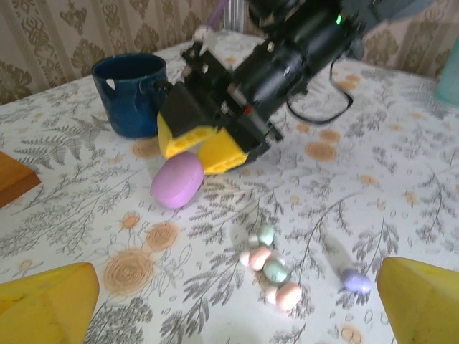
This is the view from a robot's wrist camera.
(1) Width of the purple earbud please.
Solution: ~1.6 cm.
